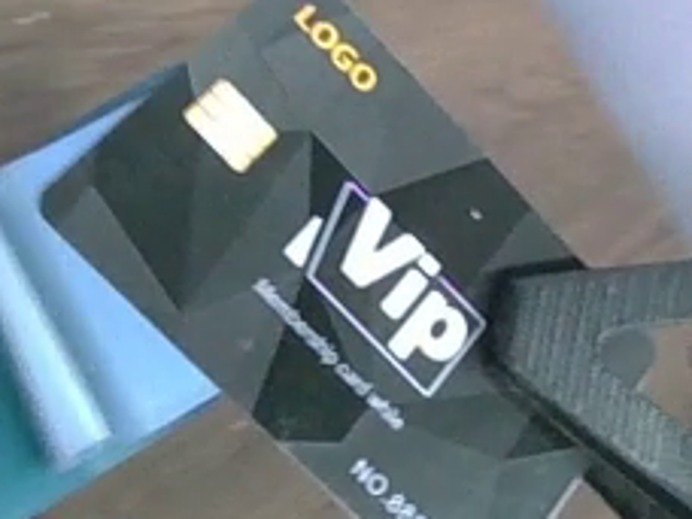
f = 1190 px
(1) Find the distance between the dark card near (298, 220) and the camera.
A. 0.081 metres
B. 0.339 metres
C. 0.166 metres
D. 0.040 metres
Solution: C
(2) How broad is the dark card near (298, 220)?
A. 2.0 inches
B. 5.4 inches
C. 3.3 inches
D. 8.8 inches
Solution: A
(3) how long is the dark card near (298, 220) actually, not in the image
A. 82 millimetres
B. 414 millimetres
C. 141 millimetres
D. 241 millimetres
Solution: A
